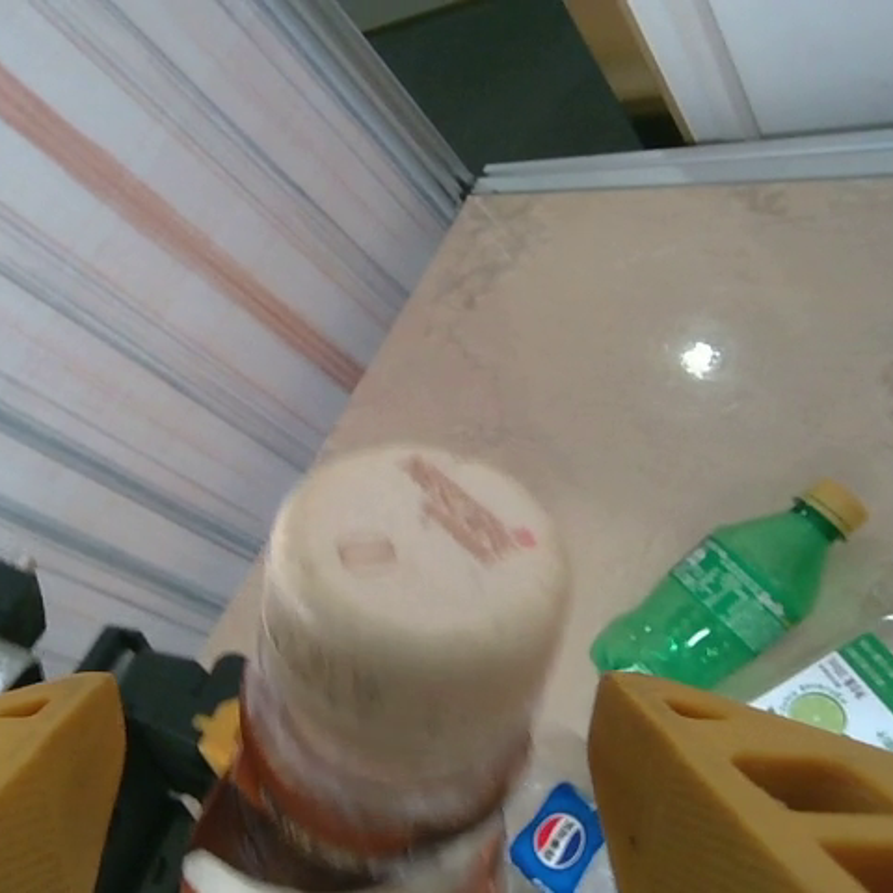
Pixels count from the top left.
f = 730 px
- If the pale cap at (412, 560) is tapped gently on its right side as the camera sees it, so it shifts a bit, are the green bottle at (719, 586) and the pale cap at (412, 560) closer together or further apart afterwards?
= further apart
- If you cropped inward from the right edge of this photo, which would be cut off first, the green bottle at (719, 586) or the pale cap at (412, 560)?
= the green bottle
